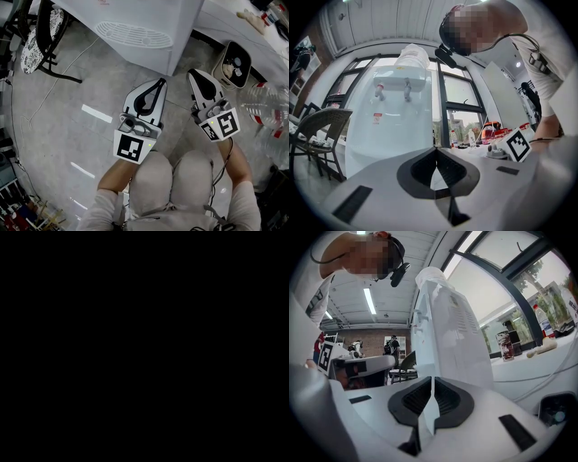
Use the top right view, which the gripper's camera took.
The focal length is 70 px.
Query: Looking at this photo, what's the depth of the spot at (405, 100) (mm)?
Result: 257
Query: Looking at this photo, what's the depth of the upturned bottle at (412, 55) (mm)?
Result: 404
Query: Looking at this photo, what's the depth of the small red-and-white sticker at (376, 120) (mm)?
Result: 197
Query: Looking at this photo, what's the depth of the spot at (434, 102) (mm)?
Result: 1068
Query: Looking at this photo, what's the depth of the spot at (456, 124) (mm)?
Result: 1073
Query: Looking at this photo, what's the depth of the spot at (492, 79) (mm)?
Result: 1039
